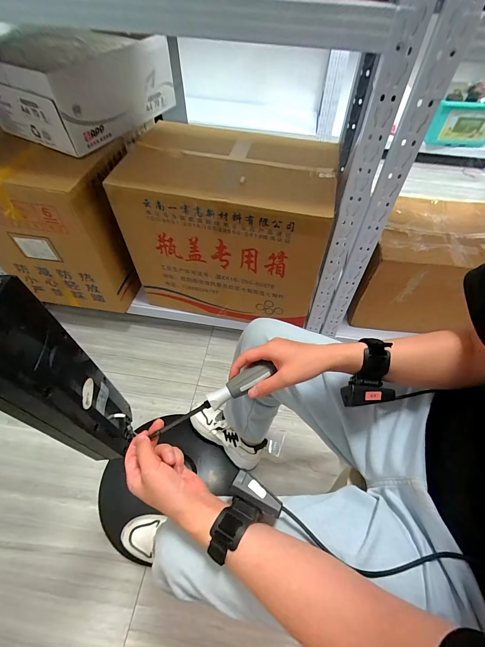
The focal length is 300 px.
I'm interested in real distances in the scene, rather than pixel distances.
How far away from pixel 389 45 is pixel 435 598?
74.6 cm

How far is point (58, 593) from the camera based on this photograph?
2.411 feet

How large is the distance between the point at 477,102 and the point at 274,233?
1.901 metres

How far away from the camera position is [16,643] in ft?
2.231

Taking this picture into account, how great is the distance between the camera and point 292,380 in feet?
1.257

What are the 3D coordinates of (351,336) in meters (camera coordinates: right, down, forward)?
(0.404, 0.055, 1.078)

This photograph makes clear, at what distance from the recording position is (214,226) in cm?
82.7

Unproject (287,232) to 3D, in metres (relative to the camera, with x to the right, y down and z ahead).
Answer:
(0.118, -0.227, 0.773)

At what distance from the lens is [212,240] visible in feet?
2.850

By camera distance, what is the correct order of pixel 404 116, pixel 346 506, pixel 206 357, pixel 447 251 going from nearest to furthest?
pixel 346 506 < pixel 404 116 < pixel 447 251 < pixel 206 357

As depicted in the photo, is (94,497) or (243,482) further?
(94,497)

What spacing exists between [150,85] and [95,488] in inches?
51.33

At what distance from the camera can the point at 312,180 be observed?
817mm

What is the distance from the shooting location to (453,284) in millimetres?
859

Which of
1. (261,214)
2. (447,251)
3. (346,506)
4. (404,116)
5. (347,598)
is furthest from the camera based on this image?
(447,251)

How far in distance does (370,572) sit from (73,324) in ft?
4.528

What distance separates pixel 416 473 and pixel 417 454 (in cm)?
3.0

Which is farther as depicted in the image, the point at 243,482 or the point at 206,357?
the point at 206,357

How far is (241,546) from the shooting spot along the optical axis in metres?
0.303

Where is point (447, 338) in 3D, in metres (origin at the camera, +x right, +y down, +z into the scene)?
(0.274, 0.022, 0.385)

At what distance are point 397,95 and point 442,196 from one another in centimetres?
187.3

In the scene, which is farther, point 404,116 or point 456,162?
point 456,162

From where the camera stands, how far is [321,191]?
2.627 feet
